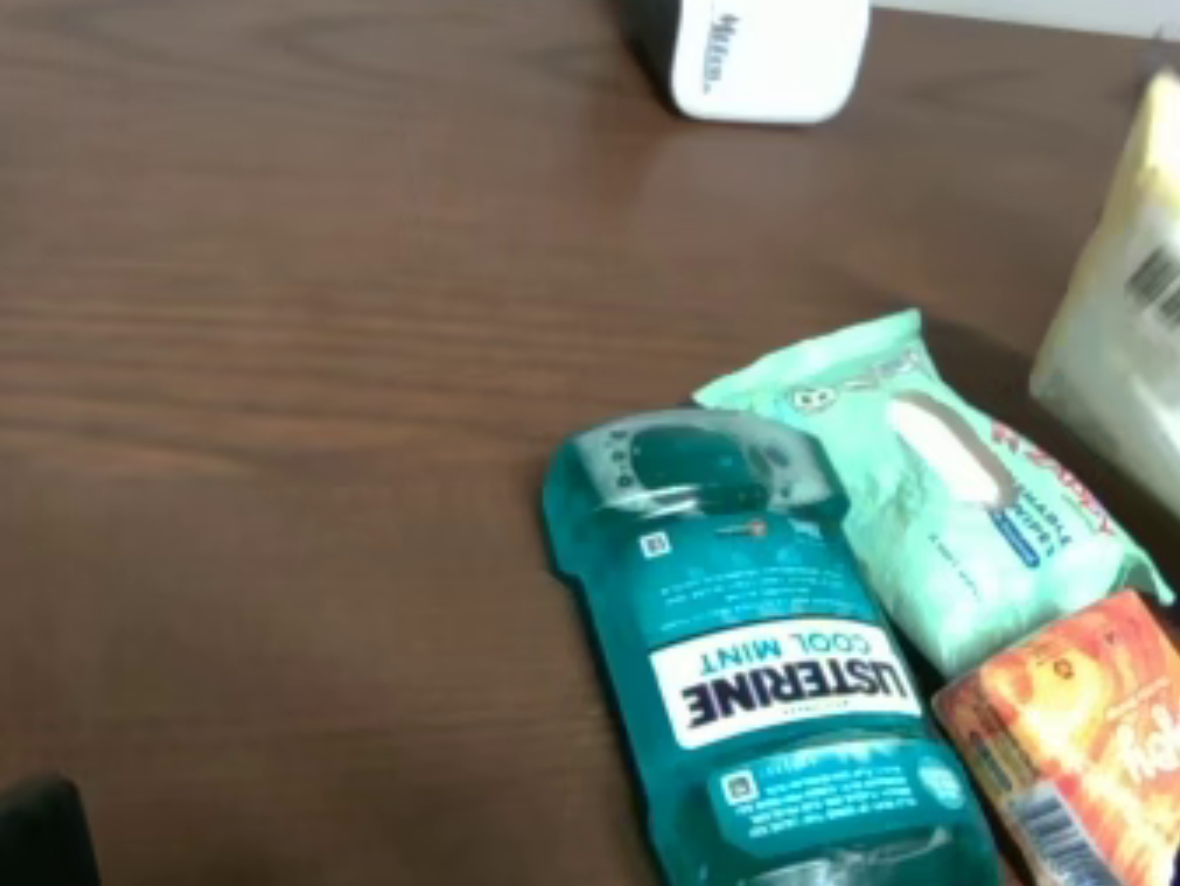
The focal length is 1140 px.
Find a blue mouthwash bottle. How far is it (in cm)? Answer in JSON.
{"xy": [817, 824], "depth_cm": 21.2}
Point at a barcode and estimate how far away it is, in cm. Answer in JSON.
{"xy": [1174, 292], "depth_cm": 27.2}
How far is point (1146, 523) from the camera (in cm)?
36.0
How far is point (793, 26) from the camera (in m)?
0.467
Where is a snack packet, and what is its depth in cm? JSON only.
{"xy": [1097, 744], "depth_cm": 23.8}
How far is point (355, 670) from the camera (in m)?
0.260
